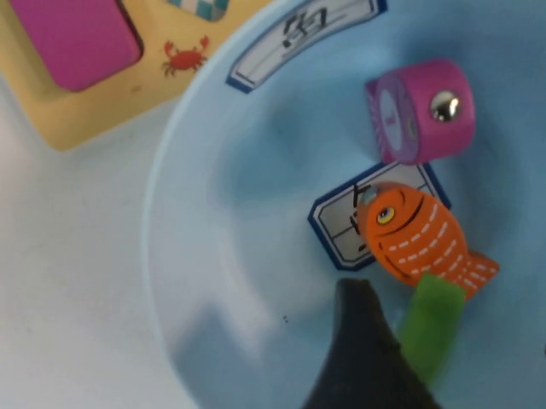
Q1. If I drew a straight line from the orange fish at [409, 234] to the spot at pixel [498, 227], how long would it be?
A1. 28 mm

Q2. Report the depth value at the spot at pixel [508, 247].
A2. 154 mm

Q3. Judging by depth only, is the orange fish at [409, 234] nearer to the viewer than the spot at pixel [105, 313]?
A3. Yes

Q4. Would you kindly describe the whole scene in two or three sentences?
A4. A light blue round dish sits on a pale surface, holding an orange toy fish, a pinkish-purple toy piece with a shiny metal disc, and flat pieces with dark borders. At the upper left is a yellow tray with a crab picture on it and a pink block inside. A dark, blurry shape with a green tip reaches in from the bottom of the view.

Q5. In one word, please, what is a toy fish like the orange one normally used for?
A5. Play

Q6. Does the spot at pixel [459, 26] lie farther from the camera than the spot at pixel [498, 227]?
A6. No

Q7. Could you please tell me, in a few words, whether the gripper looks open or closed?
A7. It's hard to tell.

